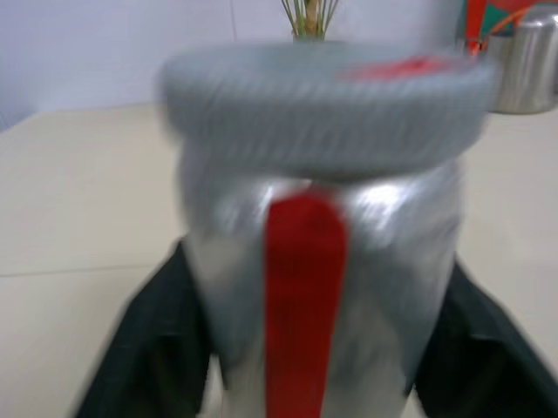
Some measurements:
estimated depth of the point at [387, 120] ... 6.1 cm.
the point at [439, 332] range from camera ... 6.2 cm.
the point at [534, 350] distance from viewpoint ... 6.1 cm.
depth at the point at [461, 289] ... 6.5 cm.
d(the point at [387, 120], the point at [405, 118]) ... 0.4 cm.
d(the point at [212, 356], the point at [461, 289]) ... 5.1 cm.
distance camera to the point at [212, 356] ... 7.1 cm.
